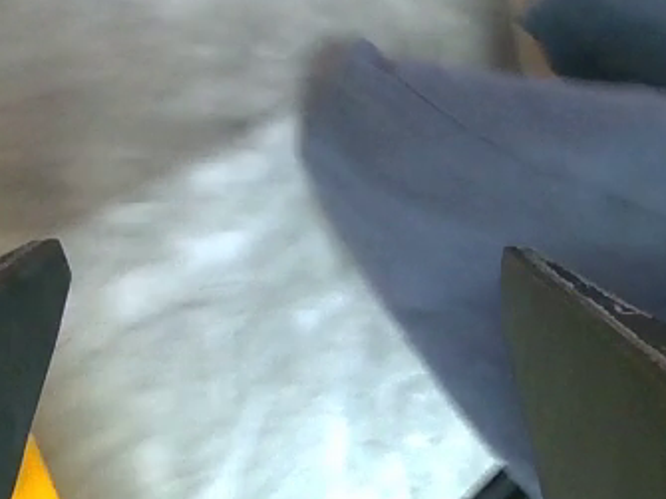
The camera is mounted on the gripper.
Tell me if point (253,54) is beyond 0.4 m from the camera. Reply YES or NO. NO
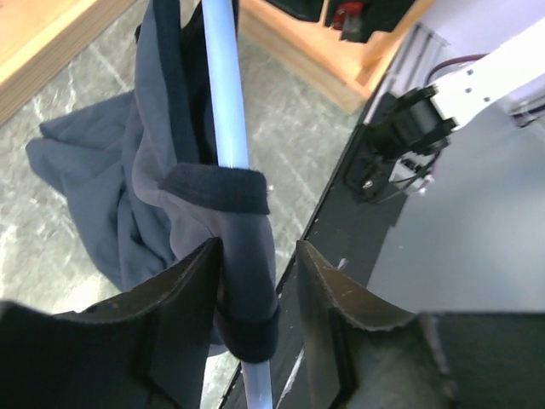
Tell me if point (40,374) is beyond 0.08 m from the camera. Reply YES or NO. NO
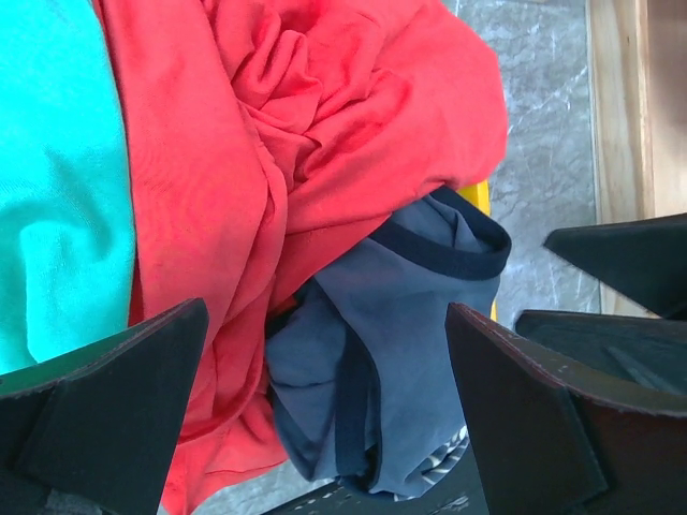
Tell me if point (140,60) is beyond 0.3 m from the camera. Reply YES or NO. NO
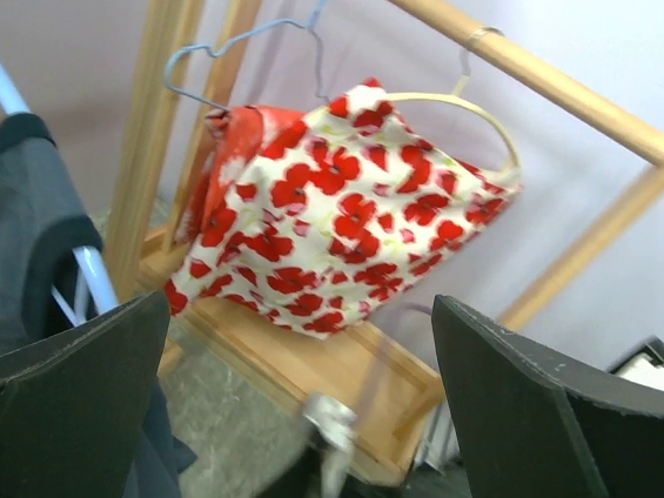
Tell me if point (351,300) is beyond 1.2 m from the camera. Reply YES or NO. NO
